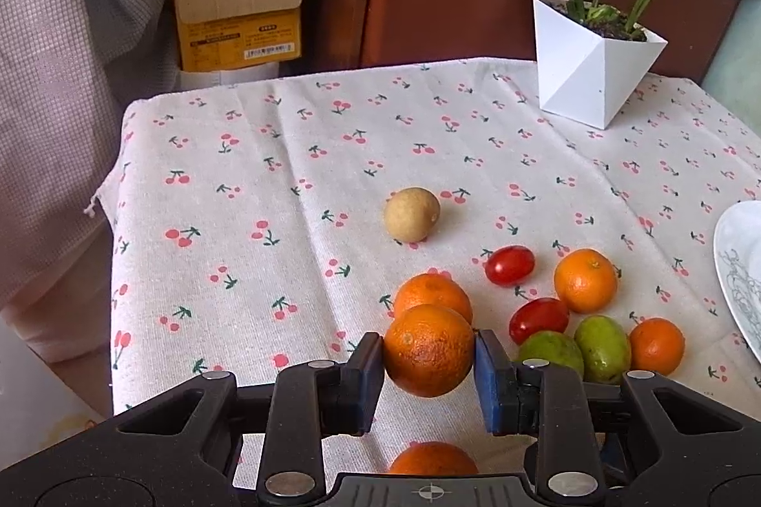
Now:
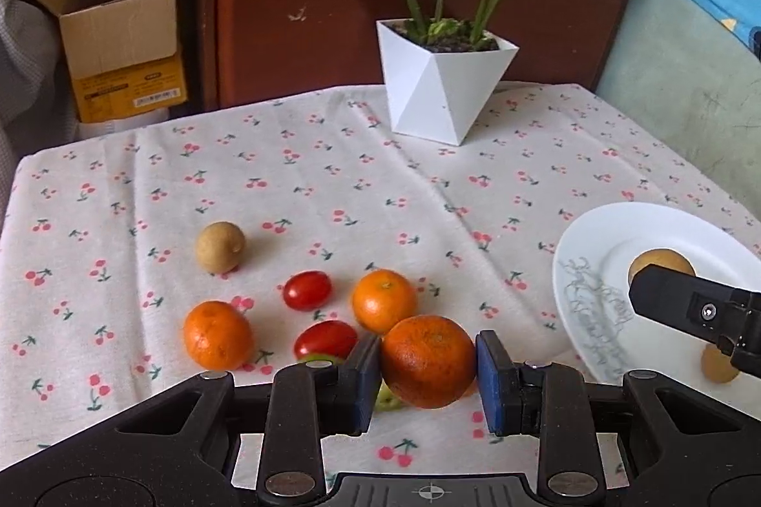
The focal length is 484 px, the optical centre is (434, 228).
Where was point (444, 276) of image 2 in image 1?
[622, 258]
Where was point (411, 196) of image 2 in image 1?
[578, 175]
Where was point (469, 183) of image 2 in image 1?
[623, 168]
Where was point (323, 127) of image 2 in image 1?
[474, 97]
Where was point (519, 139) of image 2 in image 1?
[652, 128]
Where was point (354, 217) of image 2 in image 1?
[530, 192]
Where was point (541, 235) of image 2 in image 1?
[691, 225]
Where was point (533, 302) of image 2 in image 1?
[696, 289]
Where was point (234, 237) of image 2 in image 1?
[432, 205]
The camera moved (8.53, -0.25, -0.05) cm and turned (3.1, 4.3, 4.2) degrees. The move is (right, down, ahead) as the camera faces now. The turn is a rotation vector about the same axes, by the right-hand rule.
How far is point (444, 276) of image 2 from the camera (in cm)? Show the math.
In image 1: (622, 258)
Lens distortion: too large to triangulate
Estimated depth: about 27.5 cm
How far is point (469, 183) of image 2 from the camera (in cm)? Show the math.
In image 1: (623, 168)
Lens distortion: too large to triangulate
Estimated depth: about 35.0 cm
